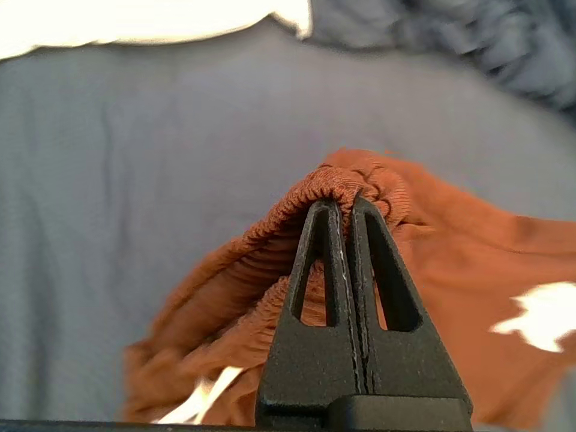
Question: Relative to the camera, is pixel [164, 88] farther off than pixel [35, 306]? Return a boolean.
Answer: true

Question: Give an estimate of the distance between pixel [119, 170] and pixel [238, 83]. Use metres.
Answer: 0.246 m

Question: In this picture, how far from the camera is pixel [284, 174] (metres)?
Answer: 0.568 m

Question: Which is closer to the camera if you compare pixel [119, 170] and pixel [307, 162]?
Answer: pixel [119, 170]

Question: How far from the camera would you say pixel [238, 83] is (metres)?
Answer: 0.633 m

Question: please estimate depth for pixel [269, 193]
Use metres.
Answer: 0.543 m

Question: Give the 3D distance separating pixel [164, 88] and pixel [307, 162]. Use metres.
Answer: 0.236 m

